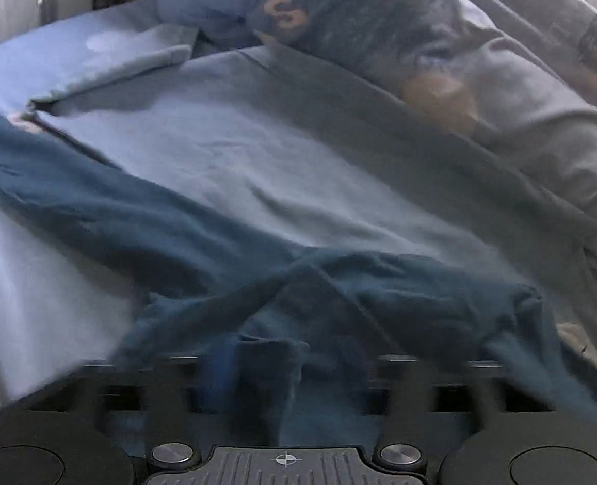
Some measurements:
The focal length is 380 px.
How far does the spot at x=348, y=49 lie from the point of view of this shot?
396 millimeters.
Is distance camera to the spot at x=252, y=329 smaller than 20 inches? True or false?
True.
